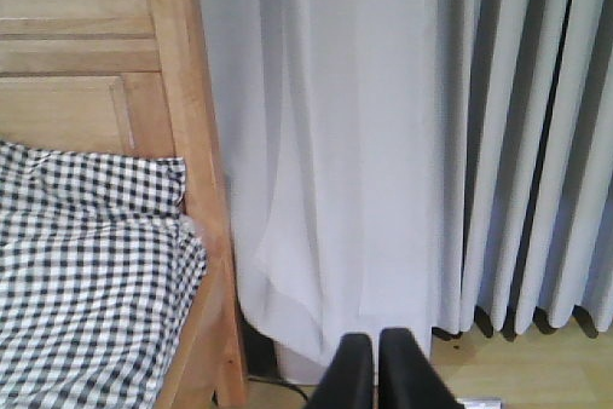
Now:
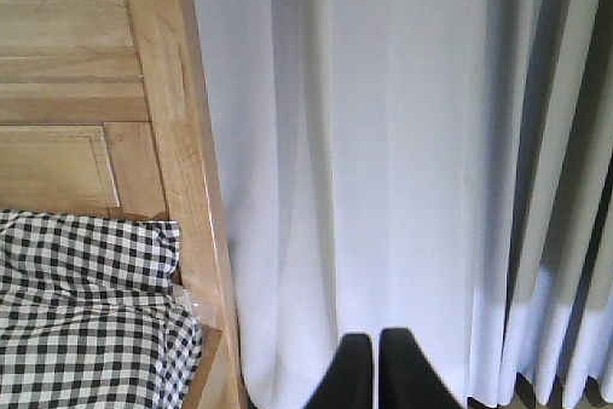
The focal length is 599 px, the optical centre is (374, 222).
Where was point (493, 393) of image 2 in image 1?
[456, 322]
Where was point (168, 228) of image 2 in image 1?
[175, 163]
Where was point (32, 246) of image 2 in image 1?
[62, 177]
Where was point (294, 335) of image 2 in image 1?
[282, 261]
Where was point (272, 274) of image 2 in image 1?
[262, 209]
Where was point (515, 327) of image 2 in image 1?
[472, 260]
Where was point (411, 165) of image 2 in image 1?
[378, 112]
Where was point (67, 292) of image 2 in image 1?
[93, 214]
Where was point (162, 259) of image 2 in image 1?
[171, 190]
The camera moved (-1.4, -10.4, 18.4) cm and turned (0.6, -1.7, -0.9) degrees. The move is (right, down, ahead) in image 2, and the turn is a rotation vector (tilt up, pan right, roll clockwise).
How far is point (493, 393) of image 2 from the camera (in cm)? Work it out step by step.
Same point in image 1: (456, 322)
Lens distortion: small
Corrected for the turn = (456, 322) rotated by (-0.6, 1.7, 0.9) degrees = (473, 330)
Shift in y = 330 - 393 = -63 px
Pixels from centre = 330 - 222 = 108 px
Depth = (focal length · move down - pixels from centre · move ahead) / shift = (599 · (-10.4) - 108 · 18.4) / (-63) = (-6229.6 - 1987.2) / (-63) = -8216.8 / (-63) = 130.4 cm
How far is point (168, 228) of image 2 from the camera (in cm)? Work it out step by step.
Same point in image 1: (175, 163)
Lens distortion: small
Corrected for the turn = (175, 163) rotated by (-0.6, 1.7, 0.9) degrees = (196, 167)
Shift in y = 167 - 228 = -61 px
Pixels from centre = 167 - 222 = -55 px
Depth = (focal length · move down - pixels from centre · move ahead) / shift = (599 · (-10.4) - (-55) · 18.4) / (-61) = (-6229.6 - (-1012)) / (-61) = -5217.6 / (-61) = 85.5 cm
